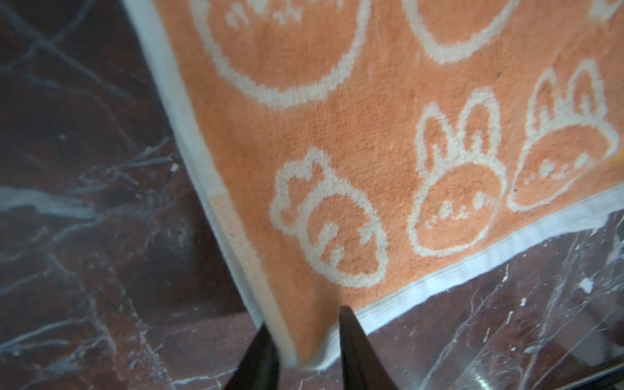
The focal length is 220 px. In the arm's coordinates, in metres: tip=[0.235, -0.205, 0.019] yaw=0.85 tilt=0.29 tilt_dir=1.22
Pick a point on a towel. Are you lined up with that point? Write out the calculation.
Towel: at (397, 138)
Where the gripper would land: (309, 321)
Offset right in the picture ≈ 0.036 m
Offset up in the picture ≈ 0.070 m
Picture right, in the arm's axes = (cos(yaw), sin(yaw)) = (cos(0.85), sin(0.85)) = (0.660, 0.751)
Picture up, in the arm's axes = (-sin(yaw), cos(yaw)) = (-0.751, 0.660)
Move = offset right * picture right + offset up * picture up = 0.036 * (0.660, 0.751) + 0.070 * (-0.751, 0.660) = (-0.029, 0.073) m
New position = tip + move = (0.235, -0.205) + (-0.029, 0.073) = (0.206, -0.132) m
Length of the move = sqrt((-0.029)^2 + 0.073^2) = 0.079 m
Lined up (within 0.02 m)? 0.079 >= 0.02, so no
